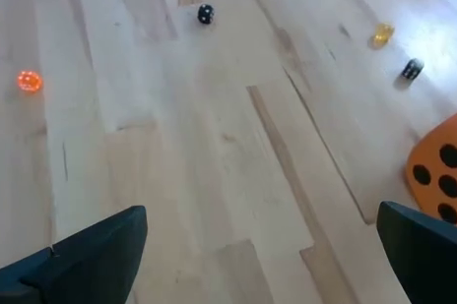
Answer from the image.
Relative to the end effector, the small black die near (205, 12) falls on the left.
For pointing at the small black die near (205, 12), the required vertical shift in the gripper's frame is up.
